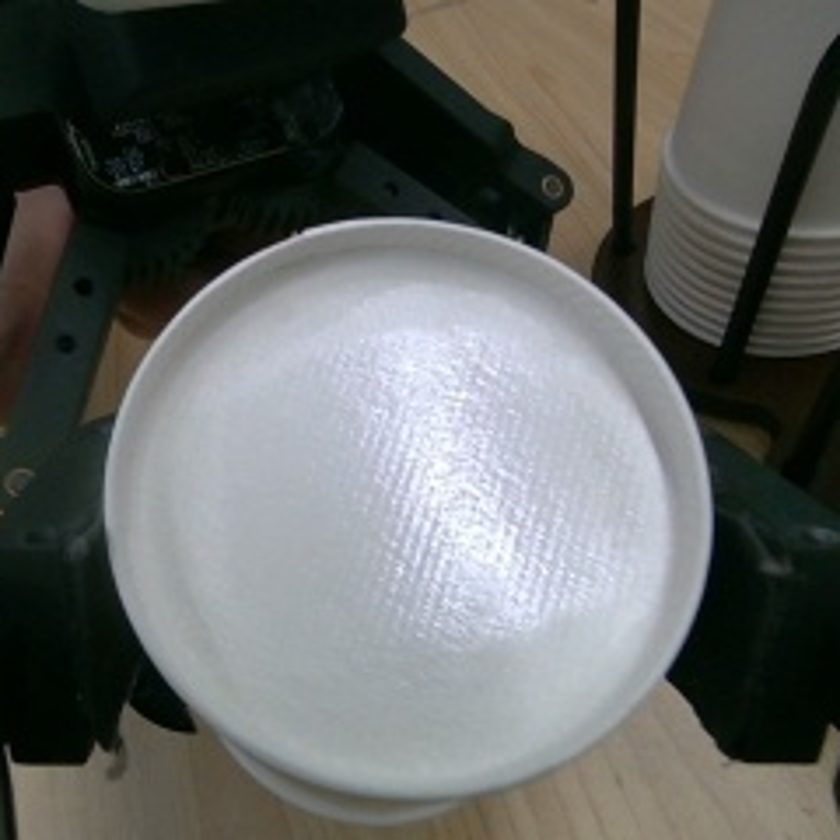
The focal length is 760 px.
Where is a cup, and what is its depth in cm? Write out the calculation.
Location: (407, 540)
Endpoints: (193, 300), (616, 723)
Size in the image = √((616 − 193)² + (723 − 300)²) = 598 px
Physical size ≈ 5.6 cm
Depth = focal length × physical size ÷ size in the image = 760 × 5.6 ÷ 598 = 7.1 cm
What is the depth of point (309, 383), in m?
0.078
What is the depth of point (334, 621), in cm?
7.1
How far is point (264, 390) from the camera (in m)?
0.078
